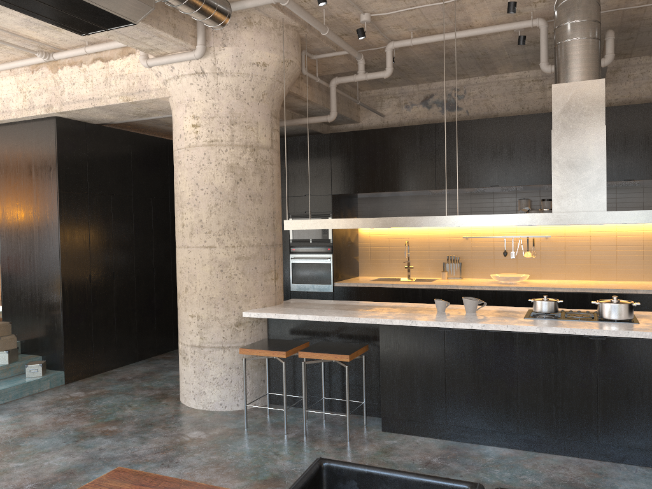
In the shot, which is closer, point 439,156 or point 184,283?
point 184,283

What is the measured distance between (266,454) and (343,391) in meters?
1.13

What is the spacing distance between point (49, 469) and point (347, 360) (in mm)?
2321

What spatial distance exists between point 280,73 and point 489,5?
6.85 feet

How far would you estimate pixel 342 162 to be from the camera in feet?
25.3

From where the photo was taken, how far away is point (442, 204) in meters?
8.21

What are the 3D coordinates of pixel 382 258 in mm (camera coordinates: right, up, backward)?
(868, -218, -8602)

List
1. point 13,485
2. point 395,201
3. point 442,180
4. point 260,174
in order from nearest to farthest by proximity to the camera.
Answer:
point 13,485, point 260,174, point 442,180, point 395,201

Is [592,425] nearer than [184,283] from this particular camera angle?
Yes

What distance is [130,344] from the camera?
7.31 metres

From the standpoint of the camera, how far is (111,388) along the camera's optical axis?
20.3 ft

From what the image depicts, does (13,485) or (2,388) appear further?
(2,388)

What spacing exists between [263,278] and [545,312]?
8.39ft

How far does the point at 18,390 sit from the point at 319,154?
4616 millimetres

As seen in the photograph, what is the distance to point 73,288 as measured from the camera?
21.3ft

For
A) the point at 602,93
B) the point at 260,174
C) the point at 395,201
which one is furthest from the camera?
the point at 395,201

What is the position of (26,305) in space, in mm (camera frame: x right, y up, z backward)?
(-3493, -716, -6584)

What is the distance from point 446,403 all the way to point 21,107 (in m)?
5.49

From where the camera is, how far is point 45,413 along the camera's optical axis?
5373 mm

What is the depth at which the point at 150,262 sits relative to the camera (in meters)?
7.67

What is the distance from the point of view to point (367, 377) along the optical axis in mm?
5102

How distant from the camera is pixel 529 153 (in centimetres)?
675

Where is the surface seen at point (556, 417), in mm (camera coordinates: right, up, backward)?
(1691, -1270, -4148)
